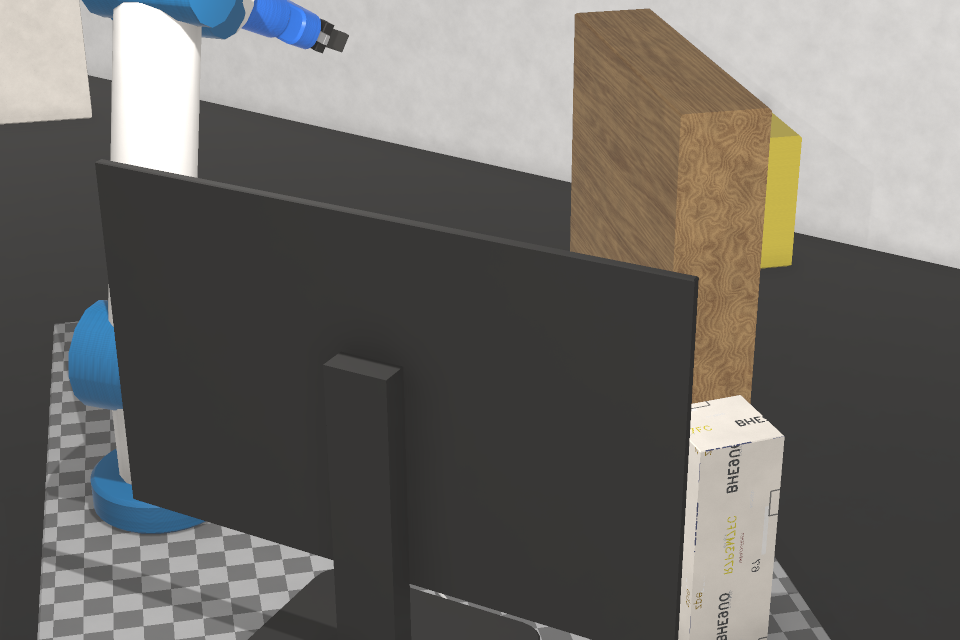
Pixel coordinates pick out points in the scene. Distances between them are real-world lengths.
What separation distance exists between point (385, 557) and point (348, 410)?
4.97 inches

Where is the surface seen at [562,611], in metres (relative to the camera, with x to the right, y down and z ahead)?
(0.063, 0.222, 1.234)

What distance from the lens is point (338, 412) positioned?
1228mm

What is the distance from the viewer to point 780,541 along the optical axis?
267.7 cm

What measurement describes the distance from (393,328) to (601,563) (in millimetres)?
232

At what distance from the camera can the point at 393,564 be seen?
1264 millimetres

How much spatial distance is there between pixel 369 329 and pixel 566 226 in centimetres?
272.9

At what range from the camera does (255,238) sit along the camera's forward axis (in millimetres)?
1235

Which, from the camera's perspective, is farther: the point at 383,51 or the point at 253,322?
the point at 383,51

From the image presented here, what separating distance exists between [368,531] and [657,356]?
294 millimetres

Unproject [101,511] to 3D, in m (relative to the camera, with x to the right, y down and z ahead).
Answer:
(-0.357, 0.181, 1.531)

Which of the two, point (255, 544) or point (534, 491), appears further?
point (255, 544)

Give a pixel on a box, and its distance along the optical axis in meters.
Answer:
[729,522], 1.298 meters

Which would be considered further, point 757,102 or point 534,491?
point 757,102

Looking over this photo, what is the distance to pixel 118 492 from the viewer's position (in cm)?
152.1

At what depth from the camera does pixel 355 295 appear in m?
1.210

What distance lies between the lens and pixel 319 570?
146.4cm

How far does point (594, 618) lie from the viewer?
48.11 inches
